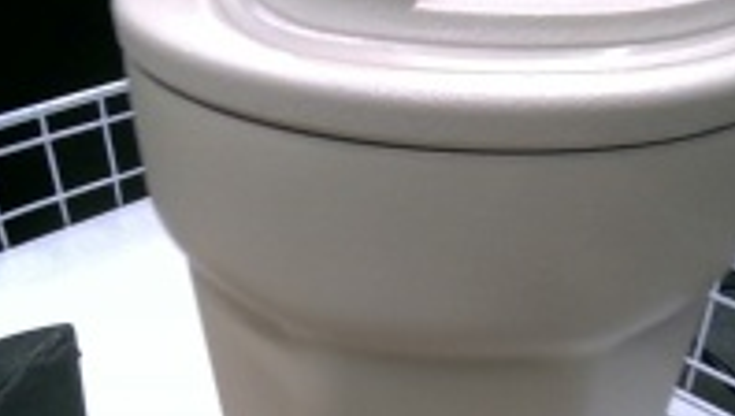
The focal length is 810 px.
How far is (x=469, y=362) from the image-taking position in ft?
0.31

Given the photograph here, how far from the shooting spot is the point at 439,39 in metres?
0.09

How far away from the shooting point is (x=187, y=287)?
11.70 inches

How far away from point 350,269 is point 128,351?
0.20 m

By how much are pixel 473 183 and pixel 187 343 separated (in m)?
0.20

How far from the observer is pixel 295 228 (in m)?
0.09

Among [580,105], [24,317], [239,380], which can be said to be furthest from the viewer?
[24,317]

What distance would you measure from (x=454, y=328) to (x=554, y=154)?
2.3cm

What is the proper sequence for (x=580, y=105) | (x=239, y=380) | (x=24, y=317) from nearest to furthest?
(x=580, y=105) → (x=239, y=380) → (x=24, y=317)

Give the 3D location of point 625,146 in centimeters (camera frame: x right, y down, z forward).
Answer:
(2.6, -0.6, 8.1)

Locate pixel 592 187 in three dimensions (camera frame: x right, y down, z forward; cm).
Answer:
(2.3, -0.2, 8.2)

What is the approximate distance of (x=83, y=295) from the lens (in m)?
0.29

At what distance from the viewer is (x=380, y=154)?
0.267 ft

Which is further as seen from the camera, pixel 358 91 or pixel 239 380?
pixel 239 380

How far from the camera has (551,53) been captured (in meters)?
0.08

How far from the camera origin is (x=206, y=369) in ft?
0.84

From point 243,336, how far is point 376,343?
0.03 m

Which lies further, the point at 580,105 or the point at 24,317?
the point at 24,317

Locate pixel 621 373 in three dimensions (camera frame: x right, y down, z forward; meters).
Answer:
(0.034, 0.022, 0.104)

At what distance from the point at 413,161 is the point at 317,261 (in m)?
0.02

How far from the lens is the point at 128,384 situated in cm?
25.1
